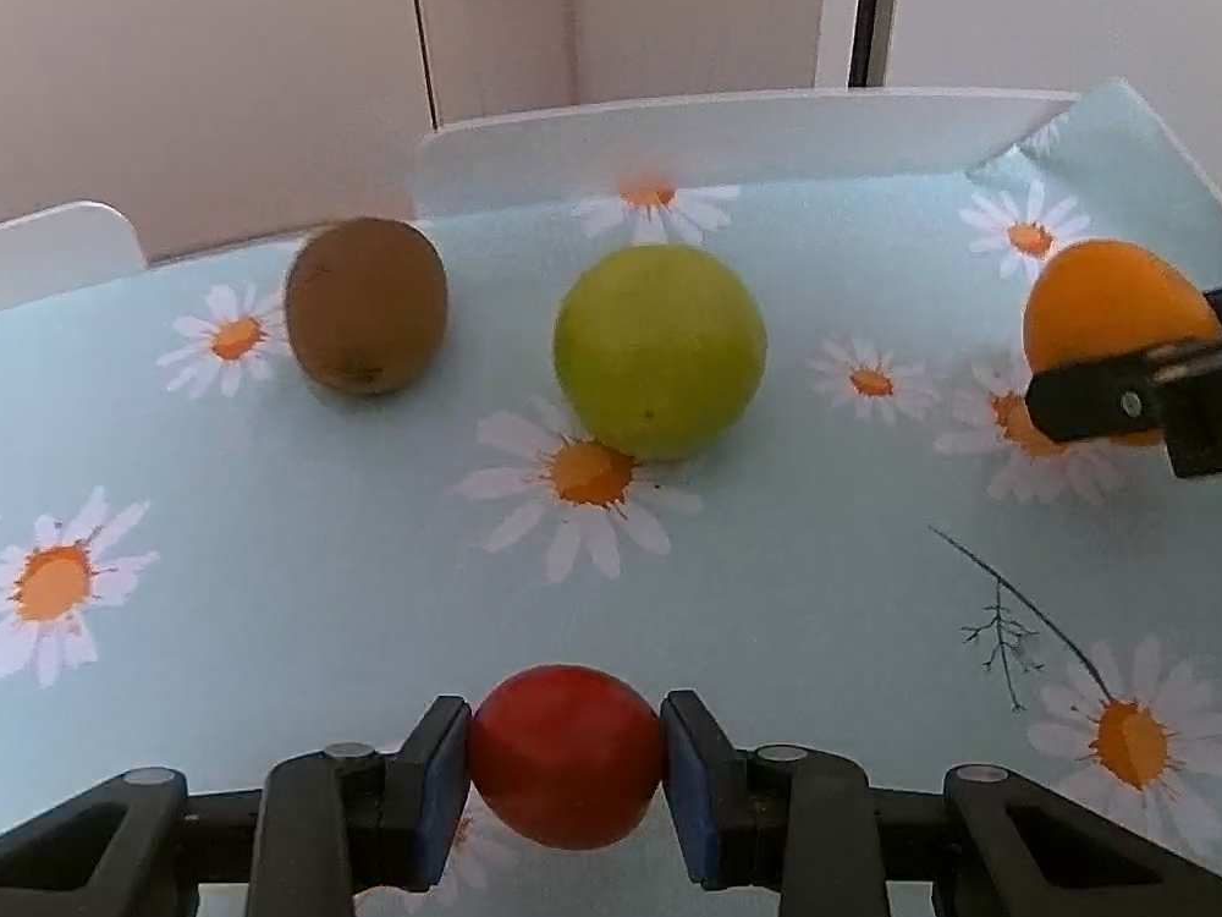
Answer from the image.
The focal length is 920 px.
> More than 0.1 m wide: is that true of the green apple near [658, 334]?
No
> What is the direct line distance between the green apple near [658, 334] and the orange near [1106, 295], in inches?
Somewhere around 4.4 in.
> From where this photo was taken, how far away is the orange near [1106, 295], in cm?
18.7 cm.
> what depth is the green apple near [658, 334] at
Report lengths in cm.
The green apple near [658, 334] sits about 21.3 cm away.
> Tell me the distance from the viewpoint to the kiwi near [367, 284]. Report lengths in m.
The kiwi near [367, 284] sits about 0.251 m away.
